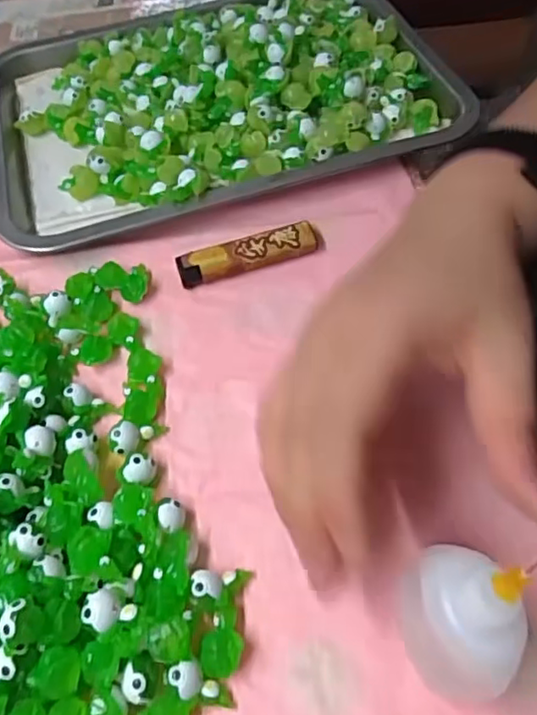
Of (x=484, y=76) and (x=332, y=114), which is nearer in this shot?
(x=332, y=114)

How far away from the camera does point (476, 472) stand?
0.272 meters

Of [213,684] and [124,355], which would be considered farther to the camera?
[124,355]

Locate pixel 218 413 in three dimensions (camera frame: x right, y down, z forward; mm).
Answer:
(-25, 26, 306)

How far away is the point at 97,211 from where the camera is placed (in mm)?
363

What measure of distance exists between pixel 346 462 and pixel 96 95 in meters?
0.325

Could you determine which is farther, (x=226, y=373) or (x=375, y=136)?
(x=375, y=136)

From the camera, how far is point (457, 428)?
27.8 centimetres

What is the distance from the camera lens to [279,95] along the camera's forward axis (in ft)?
1.247

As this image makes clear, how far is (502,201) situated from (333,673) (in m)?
0.198

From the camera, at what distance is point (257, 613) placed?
0.863 feet

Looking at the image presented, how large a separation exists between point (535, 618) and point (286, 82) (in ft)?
1.024

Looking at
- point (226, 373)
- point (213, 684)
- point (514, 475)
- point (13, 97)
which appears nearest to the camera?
point (514, 475)

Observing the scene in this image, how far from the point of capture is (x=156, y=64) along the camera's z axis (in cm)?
39.8

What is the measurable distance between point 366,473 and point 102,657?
0.120 meters

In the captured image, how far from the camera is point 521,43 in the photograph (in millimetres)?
1215

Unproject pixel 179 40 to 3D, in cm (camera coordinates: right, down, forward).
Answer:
(-6.4, -23.1, 40.7)

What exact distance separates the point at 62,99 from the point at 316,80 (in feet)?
0.603

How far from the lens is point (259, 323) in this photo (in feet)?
1.071

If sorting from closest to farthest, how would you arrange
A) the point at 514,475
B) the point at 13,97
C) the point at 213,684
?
1. the point at 514,475
2. the point at 213,684
3. the point at 13,97

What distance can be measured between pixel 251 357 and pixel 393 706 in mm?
152

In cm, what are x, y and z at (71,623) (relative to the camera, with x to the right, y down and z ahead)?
(-7.4, 9.7, 24.1)

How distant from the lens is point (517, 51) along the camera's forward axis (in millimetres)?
1227
